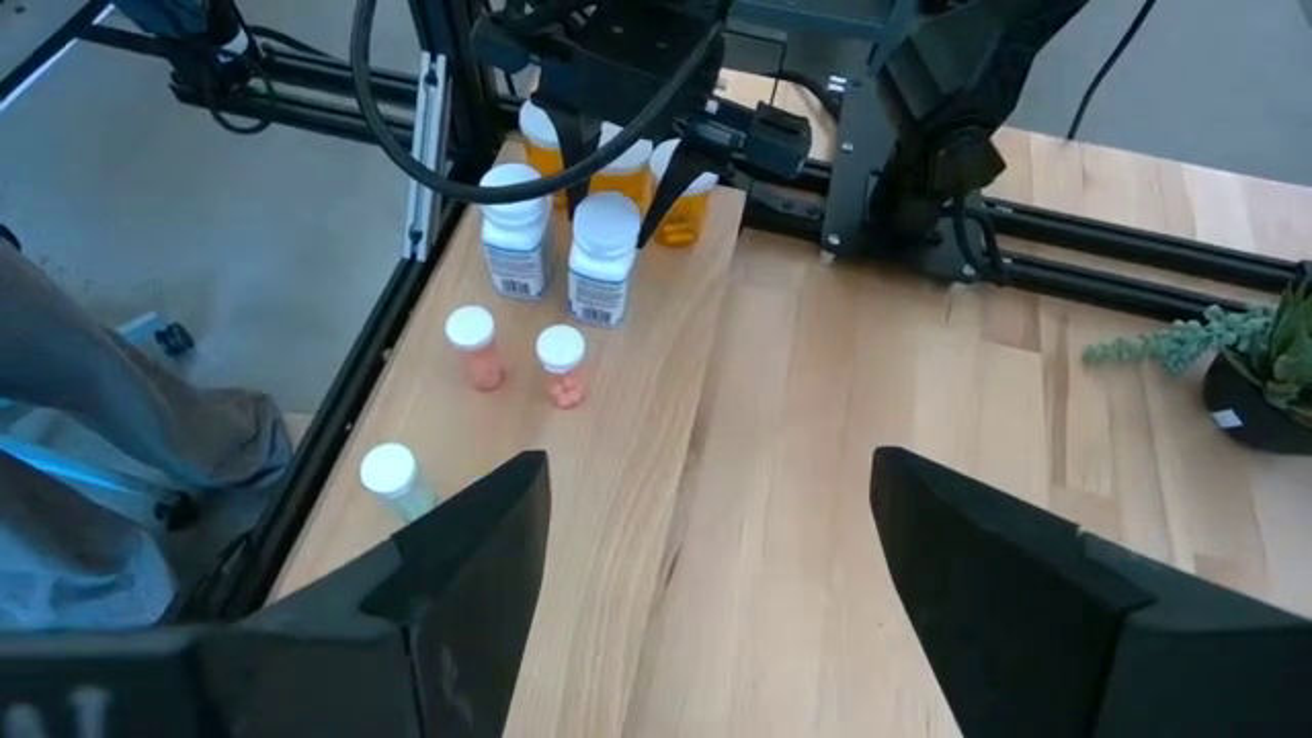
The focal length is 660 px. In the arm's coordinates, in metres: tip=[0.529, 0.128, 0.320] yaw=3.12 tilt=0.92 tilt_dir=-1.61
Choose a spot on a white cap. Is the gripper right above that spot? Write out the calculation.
White cap: pixel (562, 347)
Spot straight below the gripper: (657, 689)
Gap right in the picture ≈ -0.056 m
Gap up in the picture ≈ 0.159 m
Picture right, in the arm's axes = (cos(yaw), sin(yaw)) = (cos(3.12), sin(3.12)) = (-1.000, 0.022)
Picture up, in the arm's axes = (-sin(yaw), cos(yaw)) = (-0.022, -1.000)
Move = gap right * picture right + gap up * picture up = -0.056 * (-1.000, 0.022) + 0.159 * (-0.022, -1.000) = (0.053, -0.160) m
New position = tip + move = (0.529, 0.128) + (0.053, -0.160) = (0.582, -0.032) m
Length of the move = sqrt(0.053^2 + (-0.160)^2) = 0.169 m
Lined up (within 0.02 m)? 0.169 >= 0.02, so no
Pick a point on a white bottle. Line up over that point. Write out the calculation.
White bottle: pixel (607, 218)
Spot straight below the gripper: (657, 689)
Gap right in the picture ≈ -0.034 m
Gap up in the picture ≈ 0.233 m
Picture right, in the arm's axes = (cos(yaw), sin(yaw)) = (cos(3.12), sin(3.12)) = (-1.000, 0.022)
Picture up, in the arm's axes = (-sin(yaw), cos(yaw)) = (-0.022, -1.000)
Move = gap right * picture right + gap up * picture up = -0.034 * (-1.000, 0.022) + 0.233 * (-0.022, -1.000) = (0.029, -0.234) m
New position = tip + move = (0.529, 0.128) + (0.029, -0.234) = (0.558, -0.106) m
Length of the move = sqrt(0.029^2 + (-0.234)^2) = 0.236 m
Lined up before the move (within 0.02 m)? 0.236 >= 0.02, so no
